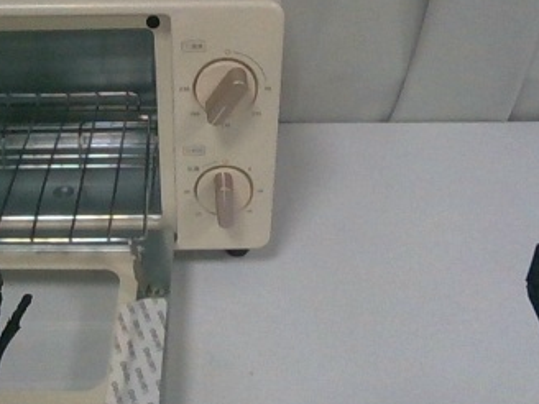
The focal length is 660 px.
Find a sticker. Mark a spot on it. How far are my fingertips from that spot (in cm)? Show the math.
Where the fingertips would meet: at (238, 268), depth ≈ 10.0 cm
Sticker: at (132, 391), depth ≈ 34.5 cm
Forward = object depth - fingertip depth = 34.5 - 10.0 = 24.5 cm
Right of the fingertips ≈ -3.7 cm
Down from the fingertips ≈ 12.1 cm
Straight-line distance = √(forward² + right² + down²) = √(24.5² + (-3.7)² + 12.1²) = 27.6 cm
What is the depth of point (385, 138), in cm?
60.4
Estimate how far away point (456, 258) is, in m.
0.473
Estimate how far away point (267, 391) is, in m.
0.379
